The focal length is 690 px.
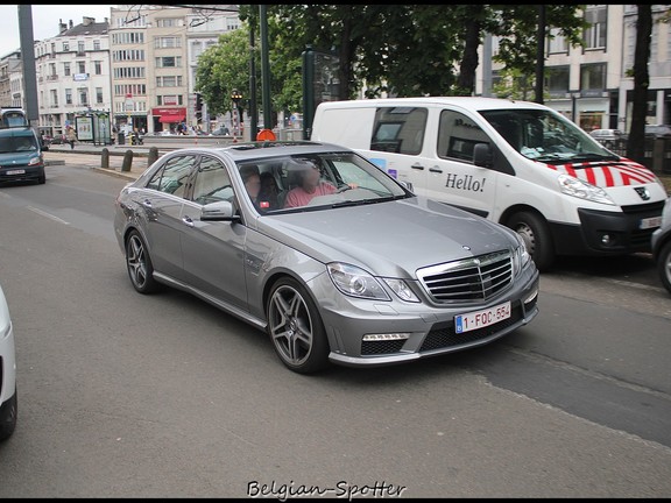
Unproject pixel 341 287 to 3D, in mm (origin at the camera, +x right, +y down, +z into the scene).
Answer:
(43, 235, 4574)

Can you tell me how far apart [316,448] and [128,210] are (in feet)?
15.0

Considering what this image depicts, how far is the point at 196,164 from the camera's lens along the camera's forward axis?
259 inches

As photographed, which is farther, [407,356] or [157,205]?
[157,205]

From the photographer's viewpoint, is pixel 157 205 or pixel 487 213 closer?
pixel 157 205

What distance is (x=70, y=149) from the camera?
56754 mm

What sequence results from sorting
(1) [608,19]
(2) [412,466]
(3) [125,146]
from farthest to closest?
(3) [125,146], (1) [608,19], (2) [412,466]

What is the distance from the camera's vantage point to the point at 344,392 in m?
4.60

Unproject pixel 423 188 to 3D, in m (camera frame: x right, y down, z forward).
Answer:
(1.17, -0.85, 9.21)

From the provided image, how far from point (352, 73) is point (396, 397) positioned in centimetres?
1660

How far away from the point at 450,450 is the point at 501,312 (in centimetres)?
142

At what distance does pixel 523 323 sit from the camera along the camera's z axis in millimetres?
5154

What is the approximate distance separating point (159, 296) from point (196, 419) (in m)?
3.33

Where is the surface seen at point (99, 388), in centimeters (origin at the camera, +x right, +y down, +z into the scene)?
(-164, 95, 483)

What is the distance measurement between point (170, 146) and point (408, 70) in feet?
137

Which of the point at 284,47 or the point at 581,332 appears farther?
the point at 284,47

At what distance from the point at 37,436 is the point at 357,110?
7.25 meters

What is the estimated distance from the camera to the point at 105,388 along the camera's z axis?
4821mm

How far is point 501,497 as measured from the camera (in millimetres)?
3227

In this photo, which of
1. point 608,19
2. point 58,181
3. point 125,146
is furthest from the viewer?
point 125,146

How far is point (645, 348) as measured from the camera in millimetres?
5347

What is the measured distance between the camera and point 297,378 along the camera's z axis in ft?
16.0

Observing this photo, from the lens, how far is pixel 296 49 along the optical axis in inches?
813
